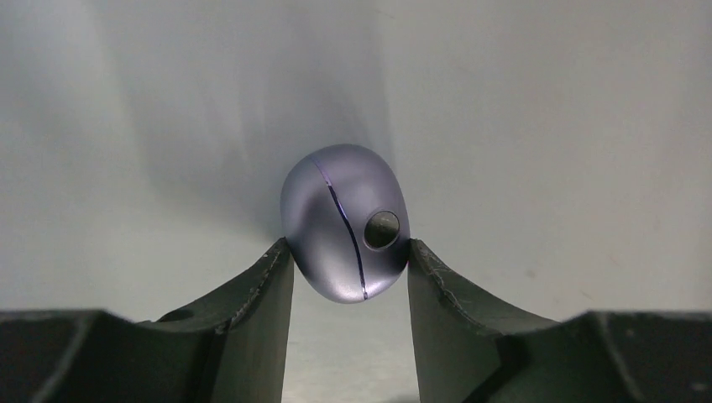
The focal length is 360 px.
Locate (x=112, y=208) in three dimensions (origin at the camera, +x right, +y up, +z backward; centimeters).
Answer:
(-8.7, -0.2, -12.7)

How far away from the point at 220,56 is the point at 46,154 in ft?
0.209

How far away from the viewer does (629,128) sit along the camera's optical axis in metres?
0.201

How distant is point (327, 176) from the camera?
0.122m

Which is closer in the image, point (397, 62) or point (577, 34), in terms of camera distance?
point (397, 62)

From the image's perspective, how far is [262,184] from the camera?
0.142 m

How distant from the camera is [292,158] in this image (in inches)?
5.61

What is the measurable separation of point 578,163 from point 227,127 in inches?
7.09

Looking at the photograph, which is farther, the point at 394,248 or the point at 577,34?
the point at 577,34

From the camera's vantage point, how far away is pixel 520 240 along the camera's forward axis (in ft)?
0.655

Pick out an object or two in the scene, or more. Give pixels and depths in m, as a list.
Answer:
- lilac-grey charging case (336, 222): 0.121 m

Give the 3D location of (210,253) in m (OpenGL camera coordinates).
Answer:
(-0.059, -0.021, -0.143)

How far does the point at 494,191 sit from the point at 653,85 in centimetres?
11.2

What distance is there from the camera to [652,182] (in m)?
0.223

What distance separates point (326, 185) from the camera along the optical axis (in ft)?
0.397

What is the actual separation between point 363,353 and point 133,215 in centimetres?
12.6

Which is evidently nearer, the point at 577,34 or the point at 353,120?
the point at 353,120

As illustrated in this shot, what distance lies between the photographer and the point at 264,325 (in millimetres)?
88
